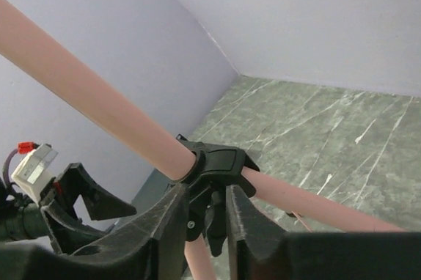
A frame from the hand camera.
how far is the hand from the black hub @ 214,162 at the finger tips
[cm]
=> 2.1
